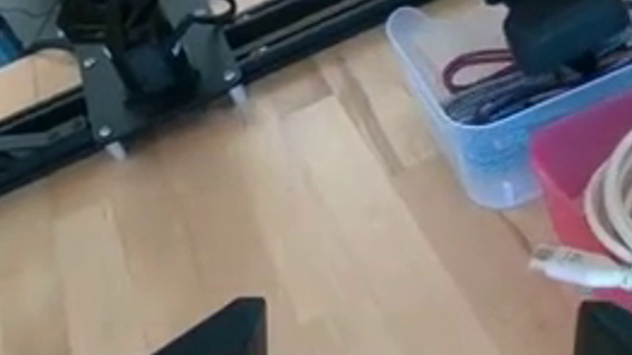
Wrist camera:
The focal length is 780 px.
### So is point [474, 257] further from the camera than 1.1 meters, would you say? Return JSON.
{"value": false}

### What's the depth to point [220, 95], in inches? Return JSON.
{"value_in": 25.0}

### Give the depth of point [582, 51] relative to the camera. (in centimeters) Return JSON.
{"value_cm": 45.4}

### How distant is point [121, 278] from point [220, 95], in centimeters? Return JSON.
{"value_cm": 17.2}

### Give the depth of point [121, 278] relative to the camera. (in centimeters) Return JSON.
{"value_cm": 54.5}

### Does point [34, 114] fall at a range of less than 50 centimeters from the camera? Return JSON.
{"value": false}

